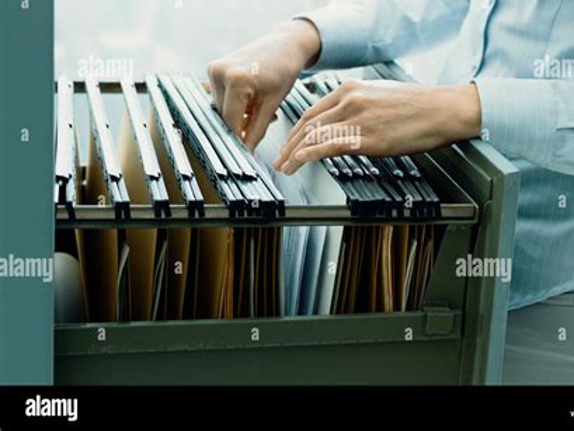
- the green filing cabinet distance from viewpoint (centimetres): 169
